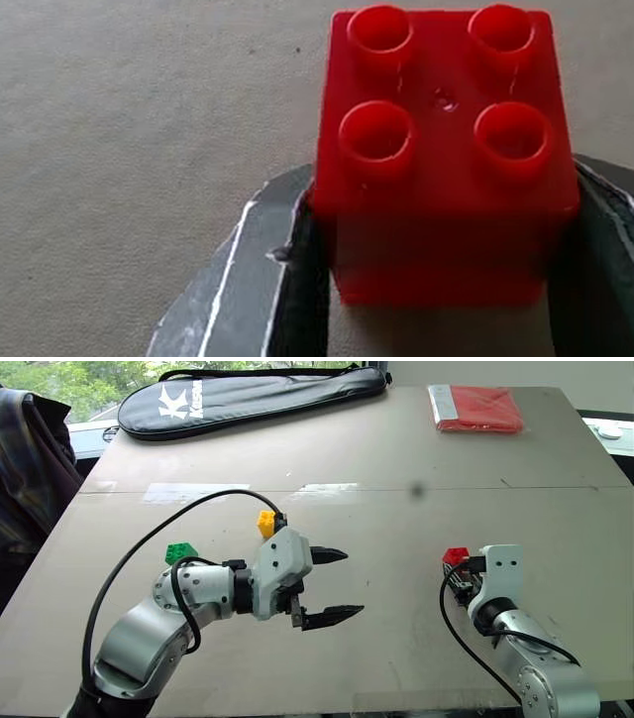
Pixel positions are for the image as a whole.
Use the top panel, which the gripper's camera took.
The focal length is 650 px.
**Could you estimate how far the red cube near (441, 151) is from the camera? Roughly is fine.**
3in

